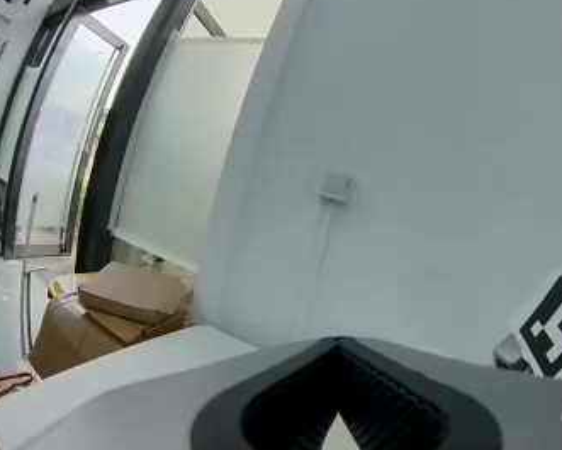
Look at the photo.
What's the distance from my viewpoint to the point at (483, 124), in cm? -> 58.4 cm.
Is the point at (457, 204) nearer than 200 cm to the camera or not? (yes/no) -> Yes
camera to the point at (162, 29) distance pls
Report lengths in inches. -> Maybe 53.9 in.
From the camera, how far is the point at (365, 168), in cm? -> Roughly 70.2 cm.
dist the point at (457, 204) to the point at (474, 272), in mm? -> Straight line: 207 mm.
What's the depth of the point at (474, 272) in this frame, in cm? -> Roughly 58.9 cm from the viewpoint.
